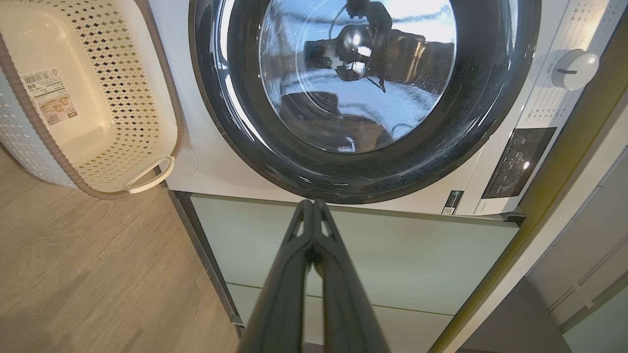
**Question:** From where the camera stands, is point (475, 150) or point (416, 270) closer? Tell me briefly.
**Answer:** Comparing point (475, 150) with point (416, 270), the nearer to the camera is point (475, 150).

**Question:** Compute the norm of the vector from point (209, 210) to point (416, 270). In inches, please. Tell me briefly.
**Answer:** Measured point to point, point (209, 210) and point (416, 270) are 22 in apart.

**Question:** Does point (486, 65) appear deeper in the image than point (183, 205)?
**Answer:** No

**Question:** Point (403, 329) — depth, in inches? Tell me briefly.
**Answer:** The z-distance from the camera to point (403, 329) is 32 in.

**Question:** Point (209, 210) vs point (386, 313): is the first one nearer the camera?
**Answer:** Yes

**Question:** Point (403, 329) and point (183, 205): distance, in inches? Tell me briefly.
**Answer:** From point (403, 329) to point (183, 205) it is 33 in.

